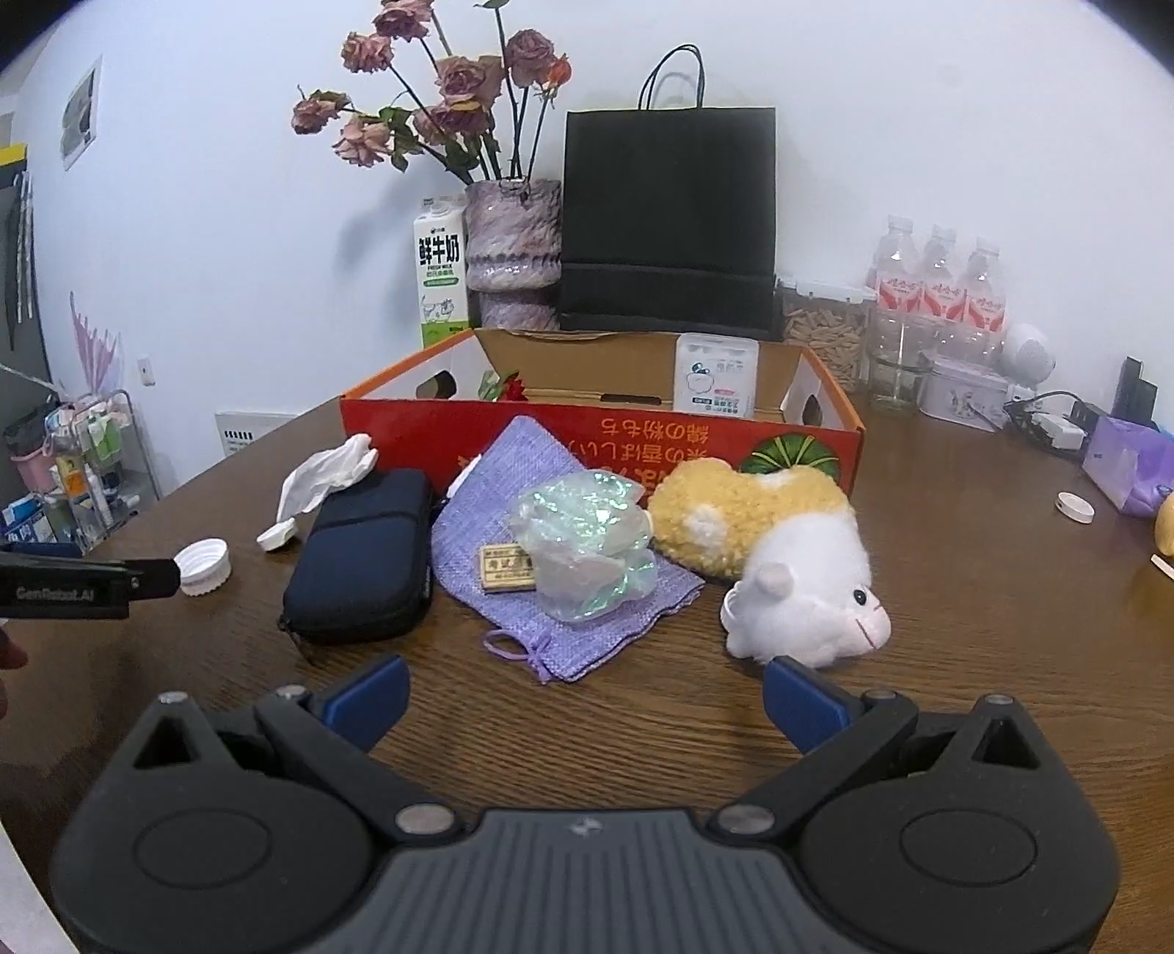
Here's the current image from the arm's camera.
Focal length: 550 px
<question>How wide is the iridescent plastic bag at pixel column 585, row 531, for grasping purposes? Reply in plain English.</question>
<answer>I'd estimate 53 millimeters.</answer>
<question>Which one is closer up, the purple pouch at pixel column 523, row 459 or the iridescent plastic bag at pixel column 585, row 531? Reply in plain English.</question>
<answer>The iridescent plastic bag is closer.</answer>
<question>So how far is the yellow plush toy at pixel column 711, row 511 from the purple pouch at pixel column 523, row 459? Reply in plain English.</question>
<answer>108 millimeters</answer>
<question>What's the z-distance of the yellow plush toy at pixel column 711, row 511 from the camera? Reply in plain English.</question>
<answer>Maybe 255 millimeters.</answer>
